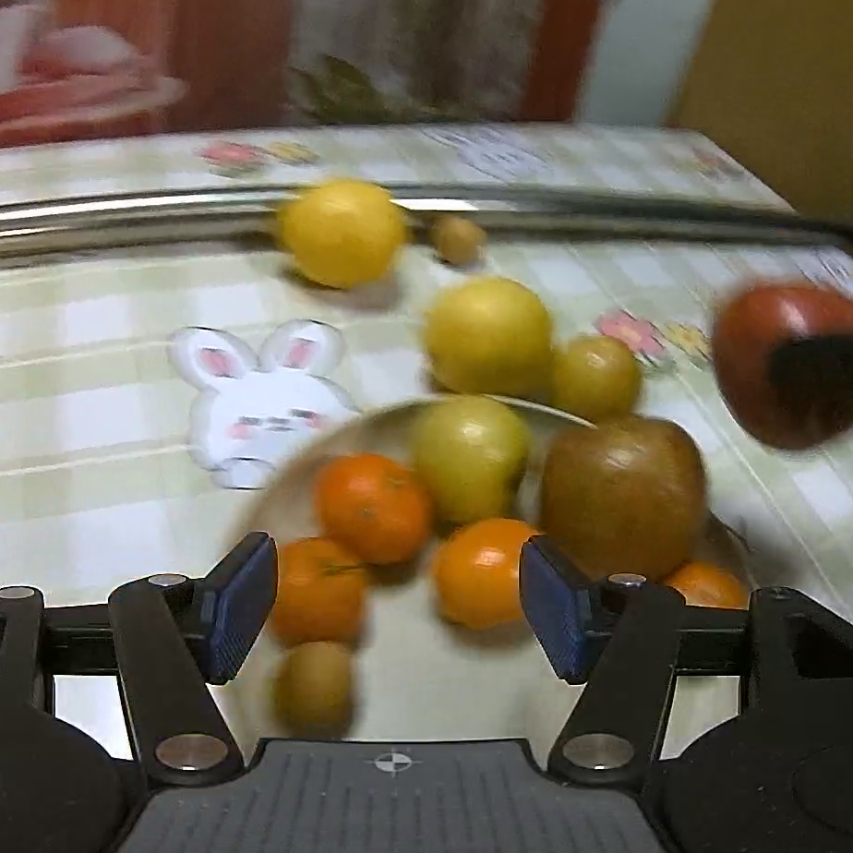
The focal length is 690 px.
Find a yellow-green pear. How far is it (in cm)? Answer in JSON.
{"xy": [470, 457], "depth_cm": 22.5}
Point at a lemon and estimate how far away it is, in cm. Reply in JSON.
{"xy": [488, 335], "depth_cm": 27.3}
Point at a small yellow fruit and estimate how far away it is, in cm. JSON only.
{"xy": [594, 377], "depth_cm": 27.8}
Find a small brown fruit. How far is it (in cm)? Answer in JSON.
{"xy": [313, 683], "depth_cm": 17.7}
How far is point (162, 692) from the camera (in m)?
0.070
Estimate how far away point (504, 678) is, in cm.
21.0
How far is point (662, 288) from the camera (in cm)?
40.4
